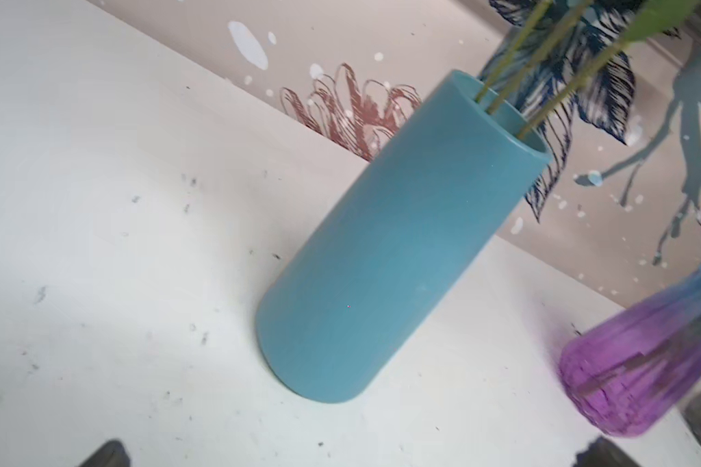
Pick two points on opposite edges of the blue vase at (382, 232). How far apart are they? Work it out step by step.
Physical size ≈ 8.1 cm
Edges: (340, 198), (449, 287)
Apparent size = √((449 − 340)² + (287 − 198)²) = 141 px
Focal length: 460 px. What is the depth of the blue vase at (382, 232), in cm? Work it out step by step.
Distance from the camera = focal length × physical size / apparent size = 460 × 8.1 / 141 = 26.4 cm
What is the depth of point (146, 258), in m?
0.331
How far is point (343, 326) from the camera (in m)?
0.287
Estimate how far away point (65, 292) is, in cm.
28.0
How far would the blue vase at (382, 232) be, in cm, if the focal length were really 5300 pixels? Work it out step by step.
Distance from the camera = focal length × physical size / apparent size = 5300 × 8.1 / 141 = 304.5 cm
